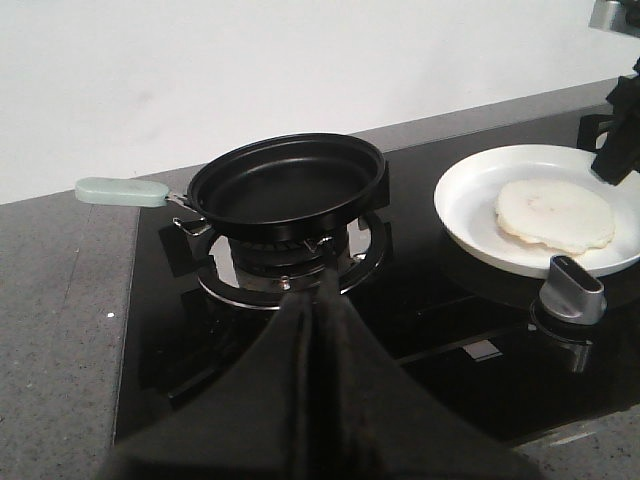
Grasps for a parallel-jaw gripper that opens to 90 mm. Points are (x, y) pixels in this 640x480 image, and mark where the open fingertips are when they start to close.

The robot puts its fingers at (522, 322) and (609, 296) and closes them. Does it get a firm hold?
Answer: Yes

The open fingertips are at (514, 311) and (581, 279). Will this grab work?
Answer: Yes

